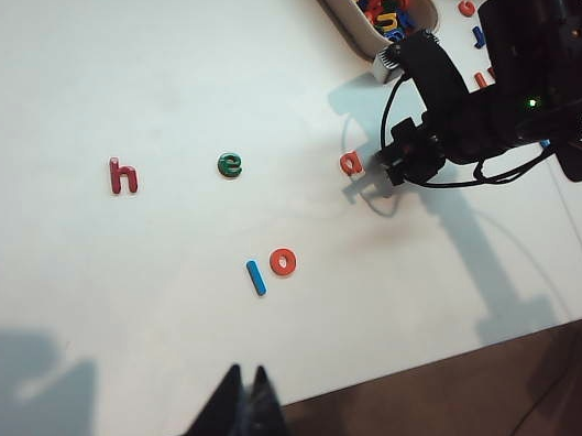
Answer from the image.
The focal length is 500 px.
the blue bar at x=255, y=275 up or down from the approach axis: down
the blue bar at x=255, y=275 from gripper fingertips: 350 millimetres
